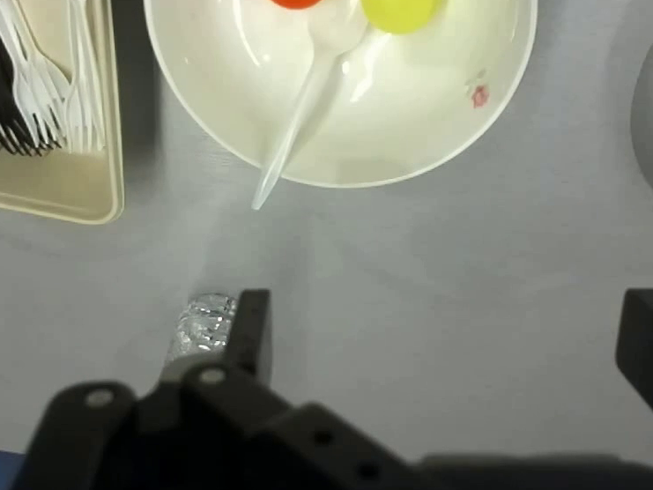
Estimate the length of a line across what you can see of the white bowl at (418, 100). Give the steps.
True size ~ 17.5 cm
Opposite edges: (155, 48), (530, 48)
Size in pixels = 530 - 155 = 375 px
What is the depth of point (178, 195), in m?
0.463
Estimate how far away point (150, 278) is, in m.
0.523
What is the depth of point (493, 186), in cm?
42.3
